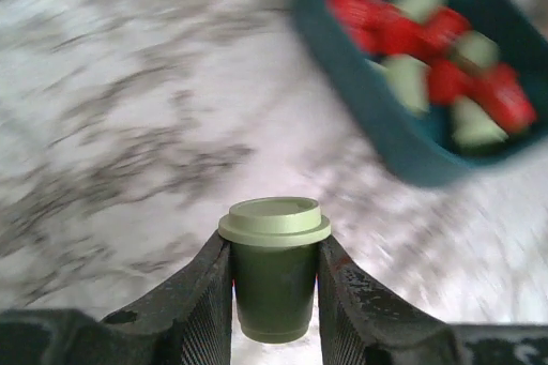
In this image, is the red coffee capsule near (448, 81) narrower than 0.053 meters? Yes
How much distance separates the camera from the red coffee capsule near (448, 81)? 0.335 meters
